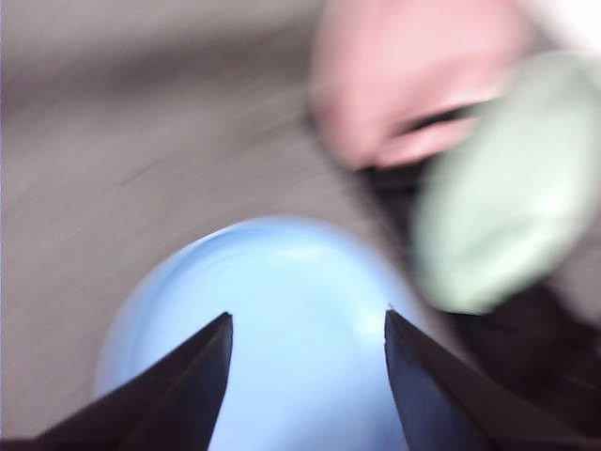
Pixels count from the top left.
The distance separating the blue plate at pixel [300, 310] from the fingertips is 18.2 cm.
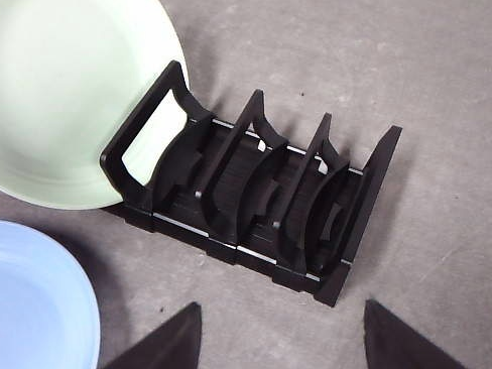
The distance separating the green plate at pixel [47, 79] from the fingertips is 29.4 cm.
